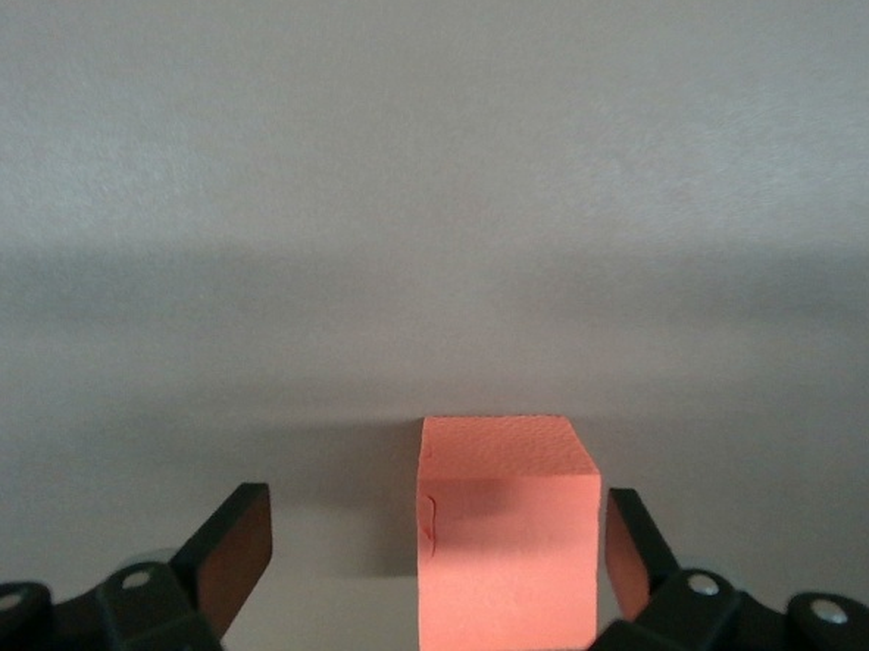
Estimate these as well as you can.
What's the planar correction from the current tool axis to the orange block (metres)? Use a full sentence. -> To face the orange block head-on, the hand should translate 0.021 metres right and 0.009 metres down.
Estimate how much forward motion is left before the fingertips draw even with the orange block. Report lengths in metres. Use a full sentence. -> Only counting the approach direction, the orange block is forward of the fingertip plane by 0.013 metres.
